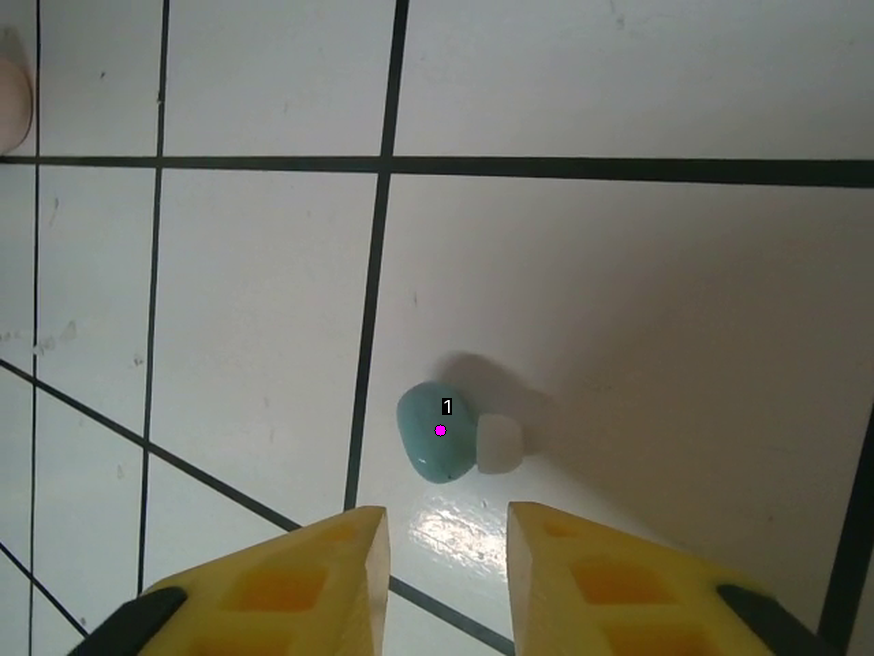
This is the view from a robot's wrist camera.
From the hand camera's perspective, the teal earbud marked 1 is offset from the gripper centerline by 0.7 centimetres up.
